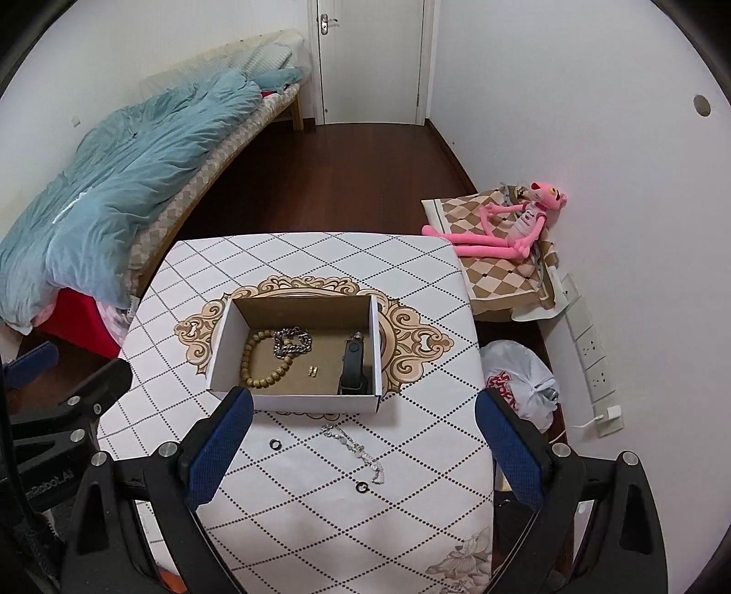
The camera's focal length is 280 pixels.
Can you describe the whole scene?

A robot gripper reaches over a white table in a narrow bedroom, where an open box holds some jewelry and a black strapped item. More small jewelry lies on the table in front of the box. A bed with blue bedding is on the left, a pink plush toy sits on the right, and a closed white door is at the back.

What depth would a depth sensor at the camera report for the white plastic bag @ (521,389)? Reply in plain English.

Relative to the camera, the white plastic bag @ (521,389) sits at a depth of 573 mm.

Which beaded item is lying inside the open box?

A tan beaded bracelet

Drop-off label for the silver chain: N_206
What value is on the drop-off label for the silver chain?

N_206

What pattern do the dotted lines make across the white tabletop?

A diamond lattice

